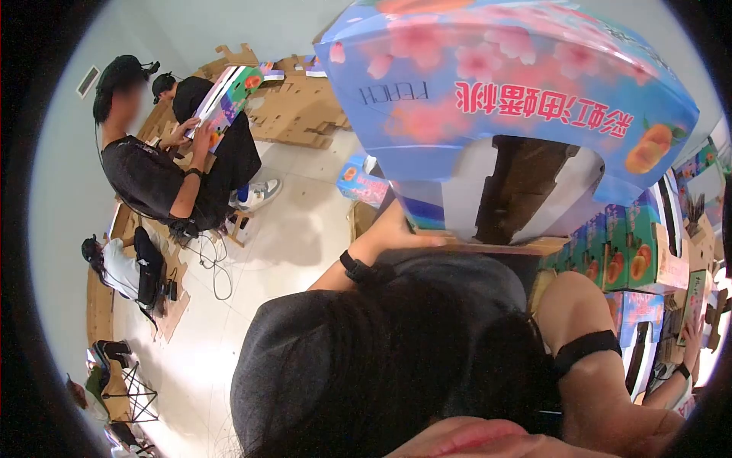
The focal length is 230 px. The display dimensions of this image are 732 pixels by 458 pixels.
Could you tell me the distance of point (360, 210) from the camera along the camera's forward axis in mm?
535

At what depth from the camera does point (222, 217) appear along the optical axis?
834 mm

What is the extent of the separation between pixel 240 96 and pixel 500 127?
103.4cm

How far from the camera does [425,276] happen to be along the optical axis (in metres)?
0.398

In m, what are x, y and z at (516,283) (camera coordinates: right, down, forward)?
(0.263, 0.113, 0.404)

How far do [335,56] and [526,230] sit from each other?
29.4cm

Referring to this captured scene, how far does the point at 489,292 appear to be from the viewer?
390mm

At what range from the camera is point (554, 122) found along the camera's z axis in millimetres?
96

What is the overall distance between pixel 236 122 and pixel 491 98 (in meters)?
1.048

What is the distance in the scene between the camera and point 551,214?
0.213m

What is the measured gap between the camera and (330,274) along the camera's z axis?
1.261 ft

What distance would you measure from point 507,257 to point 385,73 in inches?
17.36

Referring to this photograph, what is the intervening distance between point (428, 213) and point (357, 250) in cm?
16.5

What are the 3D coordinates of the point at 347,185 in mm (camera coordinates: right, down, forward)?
(-126, -139, 788)

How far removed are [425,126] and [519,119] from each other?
2.22 inches

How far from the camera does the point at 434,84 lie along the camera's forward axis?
0.327 ft

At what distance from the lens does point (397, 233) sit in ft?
1.210

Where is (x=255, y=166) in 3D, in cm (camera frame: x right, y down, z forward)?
(-66.1, -30.7, 103.3)
